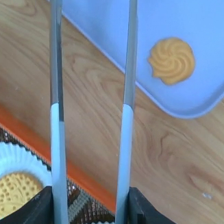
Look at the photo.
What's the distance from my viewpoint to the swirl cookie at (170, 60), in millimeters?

About 263 mm.

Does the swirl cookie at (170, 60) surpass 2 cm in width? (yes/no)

Yes

